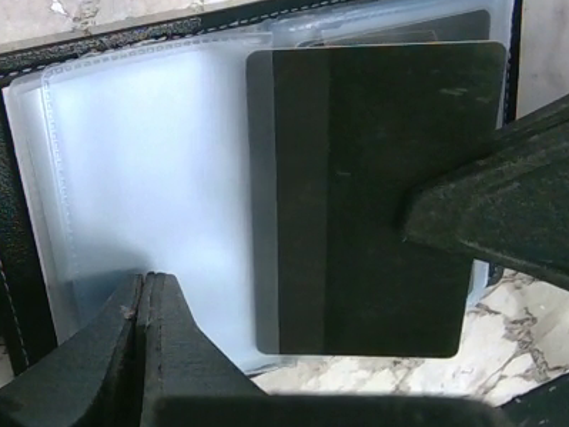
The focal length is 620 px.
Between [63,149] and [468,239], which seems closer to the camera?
[63,149]

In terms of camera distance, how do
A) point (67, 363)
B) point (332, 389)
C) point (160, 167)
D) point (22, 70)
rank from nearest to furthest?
1. point (67, 363)
2. point (22, 70)
3. point (160, 167)
4. point (332, 389)

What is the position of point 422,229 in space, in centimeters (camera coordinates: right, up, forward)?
(3.2, -0.4, 15.3)

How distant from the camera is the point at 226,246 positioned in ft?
0.52

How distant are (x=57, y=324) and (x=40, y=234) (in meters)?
0.02

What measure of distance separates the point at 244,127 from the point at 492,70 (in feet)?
0.18

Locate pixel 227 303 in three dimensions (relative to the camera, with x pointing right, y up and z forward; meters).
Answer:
(-0.015, -0.024, 0.164)

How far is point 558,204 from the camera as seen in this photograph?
144 mm

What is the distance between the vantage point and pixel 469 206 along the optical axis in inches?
5.80

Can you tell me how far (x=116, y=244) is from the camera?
0.466 feet

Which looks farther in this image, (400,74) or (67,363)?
(400,74)

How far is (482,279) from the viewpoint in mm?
209

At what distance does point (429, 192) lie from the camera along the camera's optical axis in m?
0.15

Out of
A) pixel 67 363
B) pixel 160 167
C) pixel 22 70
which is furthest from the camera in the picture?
pixel 160 167

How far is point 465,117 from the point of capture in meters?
0.15

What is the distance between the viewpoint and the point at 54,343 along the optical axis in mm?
140

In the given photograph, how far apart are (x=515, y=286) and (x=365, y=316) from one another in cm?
10.5

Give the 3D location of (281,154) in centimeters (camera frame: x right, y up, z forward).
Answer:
(-0.1, 1.4, 15.1)

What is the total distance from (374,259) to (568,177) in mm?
46

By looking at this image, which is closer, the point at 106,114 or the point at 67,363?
the point at 67,363

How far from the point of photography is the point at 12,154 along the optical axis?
0.12 metres

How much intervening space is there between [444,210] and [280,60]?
0.166 feet
